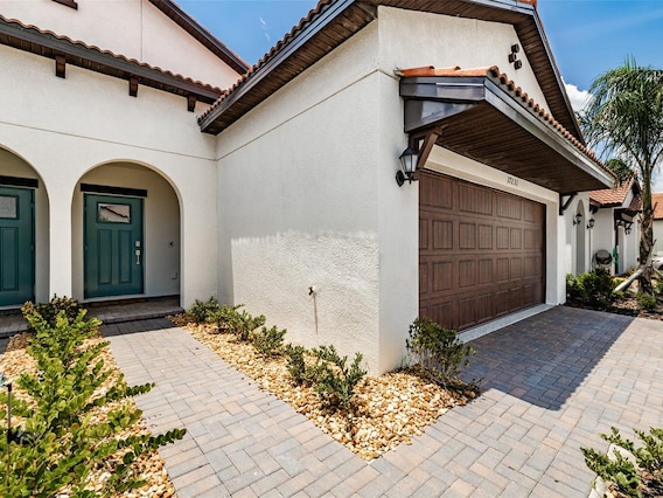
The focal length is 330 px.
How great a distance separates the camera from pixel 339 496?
2443 millimetres

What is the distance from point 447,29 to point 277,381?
608 centimetres

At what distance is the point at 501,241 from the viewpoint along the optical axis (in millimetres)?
7235

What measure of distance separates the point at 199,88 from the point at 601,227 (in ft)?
58.8

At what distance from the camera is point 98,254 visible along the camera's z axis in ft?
28.3

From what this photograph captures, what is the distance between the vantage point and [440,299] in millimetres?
5726

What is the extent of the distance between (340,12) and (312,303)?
4079 mm

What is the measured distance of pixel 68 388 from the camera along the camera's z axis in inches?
111

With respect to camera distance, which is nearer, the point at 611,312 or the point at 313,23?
the point at 313,23

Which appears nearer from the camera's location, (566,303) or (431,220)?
(431,220)

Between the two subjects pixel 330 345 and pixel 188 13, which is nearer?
pixel 330 345

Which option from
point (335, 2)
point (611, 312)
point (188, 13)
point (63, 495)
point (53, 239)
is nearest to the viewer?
point (63, 495)

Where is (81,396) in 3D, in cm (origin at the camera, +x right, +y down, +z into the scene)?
(-190, 112, 256)

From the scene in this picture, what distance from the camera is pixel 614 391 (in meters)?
3.99

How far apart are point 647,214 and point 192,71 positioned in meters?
14.0

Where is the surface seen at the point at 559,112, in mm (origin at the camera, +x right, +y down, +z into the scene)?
(6491, -3860, 8952)

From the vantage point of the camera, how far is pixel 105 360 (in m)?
5.12

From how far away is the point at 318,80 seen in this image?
5.06 metres

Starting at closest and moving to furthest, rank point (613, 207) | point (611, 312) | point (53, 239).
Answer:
1. point (53, 239)
2. point (611, 312)
3. point (613, 207)

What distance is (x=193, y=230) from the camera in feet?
26.5

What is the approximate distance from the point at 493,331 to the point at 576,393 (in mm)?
2479

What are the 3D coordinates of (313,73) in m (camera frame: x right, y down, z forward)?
(-0.27, -2.76, 5.14)

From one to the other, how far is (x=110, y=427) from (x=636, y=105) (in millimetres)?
11713
